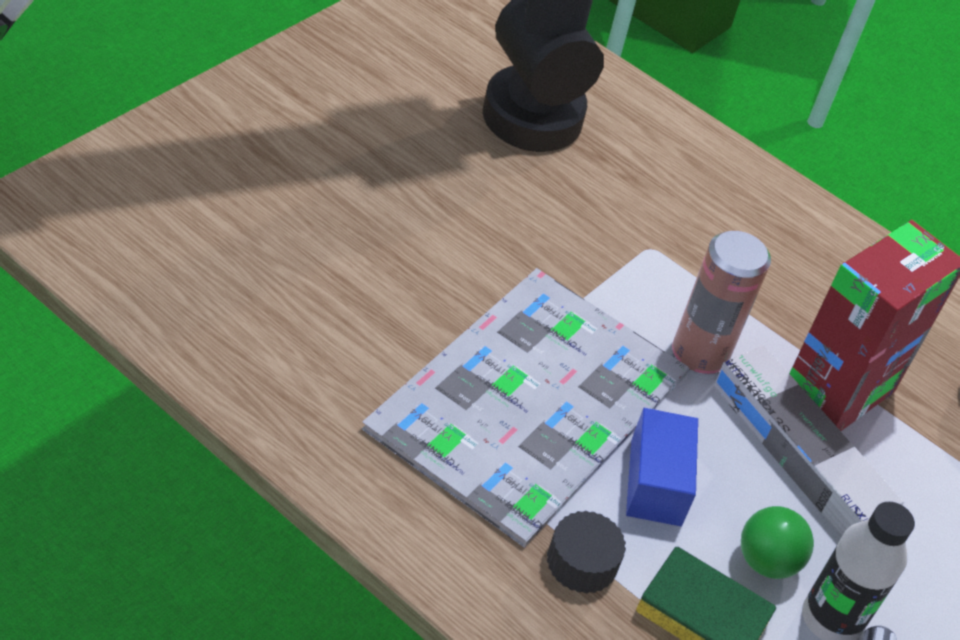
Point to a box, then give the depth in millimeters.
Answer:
(875, 322), 1185 millimeters

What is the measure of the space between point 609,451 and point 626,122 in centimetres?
43.8

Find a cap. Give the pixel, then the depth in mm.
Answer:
[586, 551], 1136 mm

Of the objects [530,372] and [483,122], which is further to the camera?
[483,122]

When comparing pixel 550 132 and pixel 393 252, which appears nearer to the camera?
pixel 393 252

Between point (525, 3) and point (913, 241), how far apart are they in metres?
0.445

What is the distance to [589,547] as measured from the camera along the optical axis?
1.139 m

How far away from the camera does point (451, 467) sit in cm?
119.4

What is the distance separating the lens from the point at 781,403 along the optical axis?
4.130 feet

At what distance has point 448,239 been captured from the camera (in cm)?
138.1

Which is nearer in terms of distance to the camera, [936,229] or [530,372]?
[530,372]

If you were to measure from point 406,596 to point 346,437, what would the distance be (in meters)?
0.154

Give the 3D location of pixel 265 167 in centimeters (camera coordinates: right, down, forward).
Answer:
(-20.3, -14.4, 140.8)

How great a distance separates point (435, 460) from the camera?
3.925 feet

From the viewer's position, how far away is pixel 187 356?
4.076 feet

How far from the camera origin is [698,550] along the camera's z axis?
1.188 m

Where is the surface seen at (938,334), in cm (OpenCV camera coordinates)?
(43.0, 1.4, 139.4)

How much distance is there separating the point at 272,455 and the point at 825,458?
452 millimetres

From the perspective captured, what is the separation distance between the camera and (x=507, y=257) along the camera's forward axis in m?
1.377
